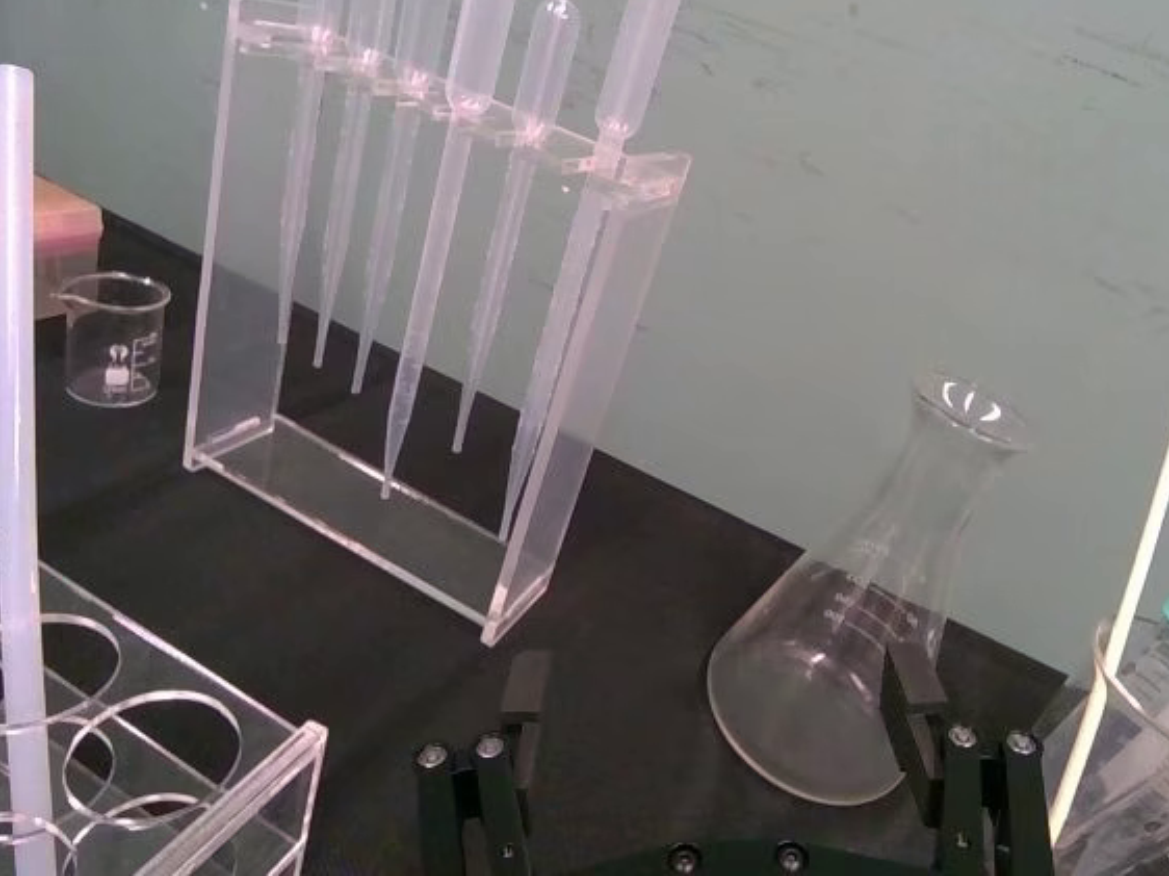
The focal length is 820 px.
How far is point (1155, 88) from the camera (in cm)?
53.4
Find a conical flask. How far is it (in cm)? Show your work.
Location: (797, 668)
Endpoints: (779, 785), (934, 375)
Size in the image = sqrt((934 - 779)^2 + (785 - 375)^2) = 438 px
Real size: about 15.5 cm
Distance = focal length * real size / size in the image = 820 * 15.5 / 438 = 29.0 cm
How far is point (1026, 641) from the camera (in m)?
0.674
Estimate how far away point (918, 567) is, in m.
0.268
